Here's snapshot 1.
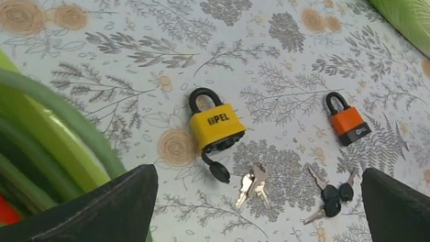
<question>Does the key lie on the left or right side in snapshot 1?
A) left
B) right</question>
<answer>B)</answer>
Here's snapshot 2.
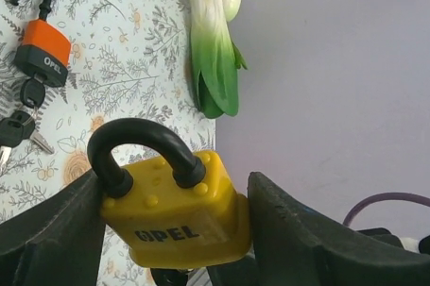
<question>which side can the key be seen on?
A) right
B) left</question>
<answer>B)</answer>
